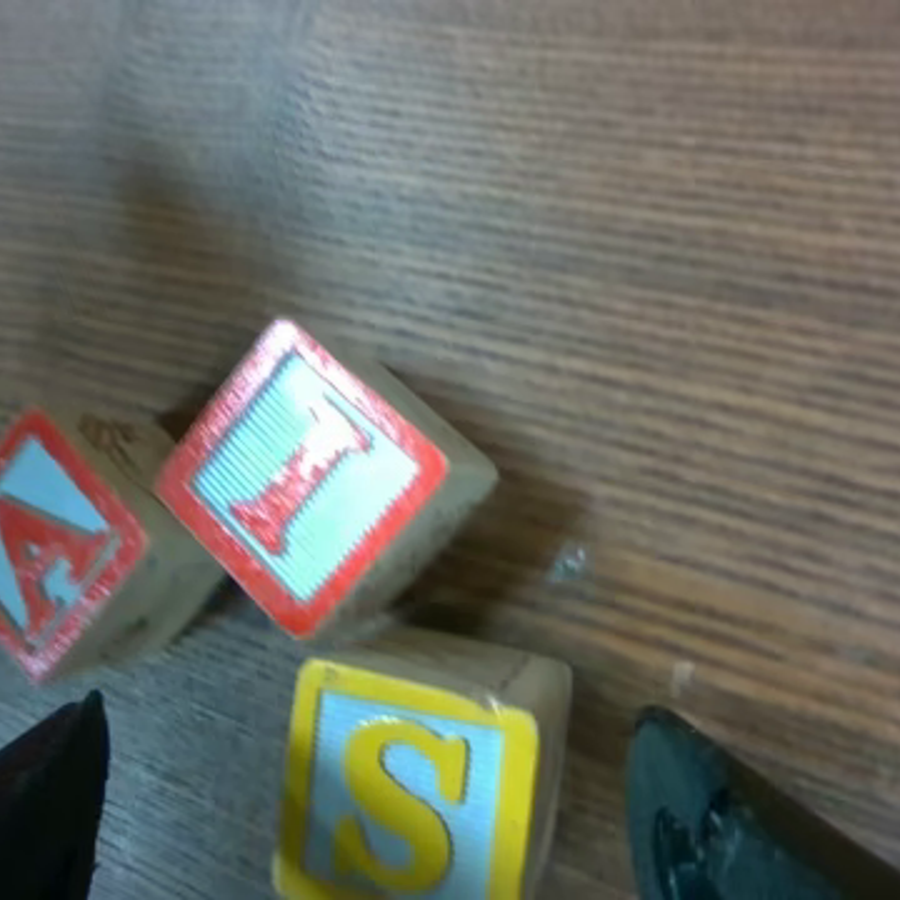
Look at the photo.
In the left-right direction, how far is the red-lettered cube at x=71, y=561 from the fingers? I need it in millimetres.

41 millimetres to the left

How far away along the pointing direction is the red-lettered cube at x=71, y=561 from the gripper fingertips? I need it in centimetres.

2.3 centimetres

